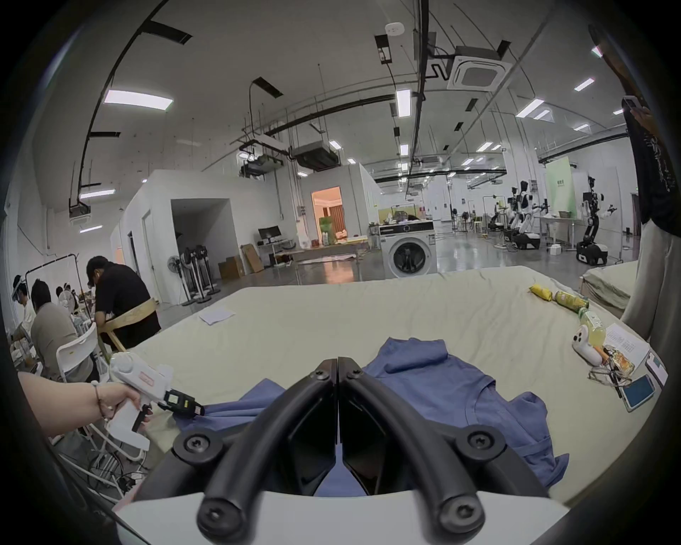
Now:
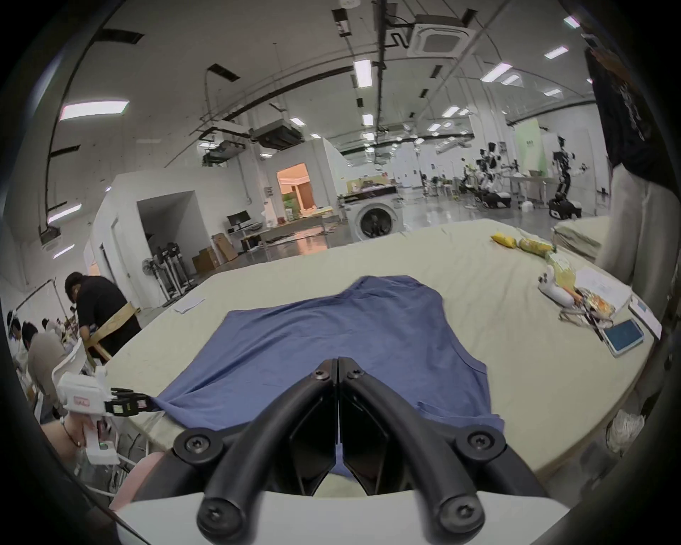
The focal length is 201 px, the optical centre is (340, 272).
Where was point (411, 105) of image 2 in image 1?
[446, 137]
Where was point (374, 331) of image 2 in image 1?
[422, 381]
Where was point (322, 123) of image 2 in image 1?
[359, 149]
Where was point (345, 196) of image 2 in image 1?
[380, 227]
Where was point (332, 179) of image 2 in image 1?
[366, 206]
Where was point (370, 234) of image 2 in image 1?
[402, 267]
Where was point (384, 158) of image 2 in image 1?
[416, 189]
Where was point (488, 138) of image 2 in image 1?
[520, 176]
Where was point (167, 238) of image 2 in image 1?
[196, 240]
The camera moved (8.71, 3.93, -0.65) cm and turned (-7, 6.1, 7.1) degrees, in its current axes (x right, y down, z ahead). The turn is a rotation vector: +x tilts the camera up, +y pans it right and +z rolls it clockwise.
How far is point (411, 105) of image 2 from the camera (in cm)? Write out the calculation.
Same point in image 1: (446, 137)
Lens distortion: too large to triangulate
Depth ≈ 637.3 cm
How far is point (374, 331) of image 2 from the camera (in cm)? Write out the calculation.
Same point in image 1: (422, 381)
Lens distortion: too large to triangulate
Depth ≈ 42.2 cm
